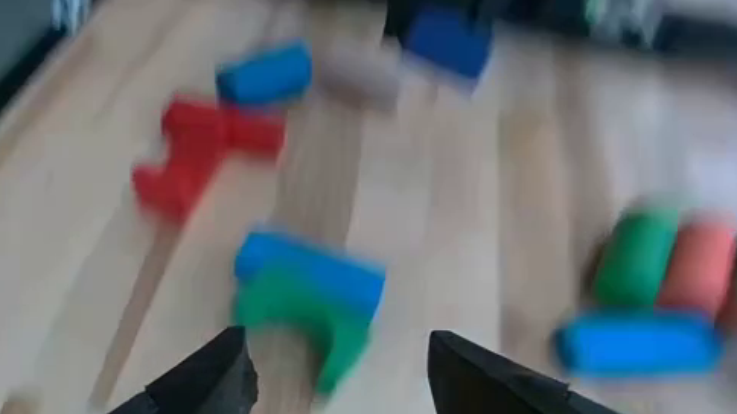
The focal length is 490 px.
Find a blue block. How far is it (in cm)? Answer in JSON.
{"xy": [350, 279], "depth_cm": 25.2}
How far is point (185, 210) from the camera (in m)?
0.27
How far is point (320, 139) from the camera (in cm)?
32.8
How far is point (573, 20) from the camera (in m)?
0.40
